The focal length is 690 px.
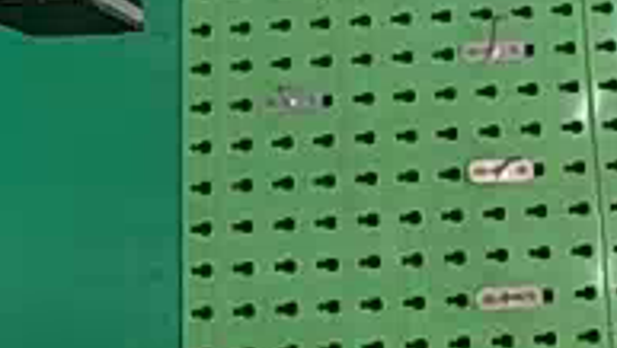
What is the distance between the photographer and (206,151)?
0.90 meters

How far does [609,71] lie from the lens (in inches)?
31.33

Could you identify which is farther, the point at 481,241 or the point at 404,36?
the point at 404,36

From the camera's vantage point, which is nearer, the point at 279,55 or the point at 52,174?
the point at 52,174

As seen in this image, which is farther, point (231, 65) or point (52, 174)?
point (231, 65)

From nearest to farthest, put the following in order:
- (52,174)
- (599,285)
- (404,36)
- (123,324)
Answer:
(52,174) → (123,324) → (599,285) → (404,36)

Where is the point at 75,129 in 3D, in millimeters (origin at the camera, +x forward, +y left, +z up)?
(655, 198, 38)

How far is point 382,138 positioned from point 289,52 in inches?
6.26

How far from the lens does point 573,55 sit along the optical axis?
0.81 meters

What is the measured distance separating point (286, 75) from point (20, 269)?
1.357 feet

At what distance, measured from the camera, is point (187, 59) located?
35.57 inches

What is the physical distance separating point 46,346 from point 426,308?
39.6cm

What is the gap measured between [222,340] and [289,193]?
0.19 meters

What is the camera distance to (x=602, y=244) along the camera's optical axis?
75.8 cm

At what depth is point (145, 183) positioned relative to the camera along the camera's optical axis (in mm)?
777

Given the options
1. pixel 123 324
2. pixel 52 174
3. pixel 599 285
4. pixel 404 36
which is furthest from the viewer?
pixel 404 36

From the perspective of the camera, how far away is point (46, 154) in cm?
60.9

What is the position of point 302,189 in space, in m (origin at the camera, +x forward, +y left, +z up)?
(0.843, 0.004, -0.020)

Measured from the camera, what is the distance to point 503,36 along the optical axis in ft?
2.72

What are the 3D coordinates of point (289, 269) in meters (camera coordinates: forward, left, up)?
(0.848, 0.020, -0.116)

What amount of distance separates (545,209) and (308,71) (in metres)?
0.33

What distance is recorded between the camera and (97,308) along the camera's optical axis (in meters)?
0.66

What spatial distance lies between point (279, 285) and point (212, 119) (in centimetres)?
22.0
